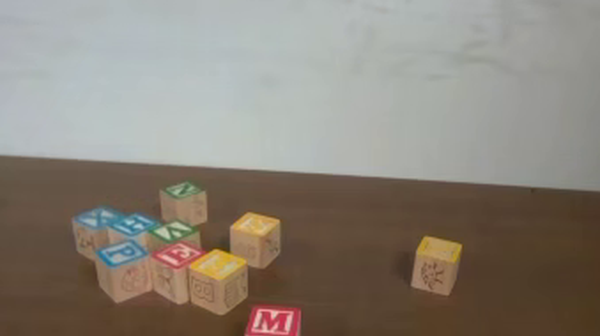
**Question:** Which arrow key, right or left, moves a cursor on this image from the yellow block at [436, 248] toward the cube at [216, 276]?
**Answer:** Left.

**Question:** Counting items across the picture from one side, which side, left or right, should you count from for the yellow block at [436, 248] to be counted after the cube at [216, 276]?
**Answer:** Left.

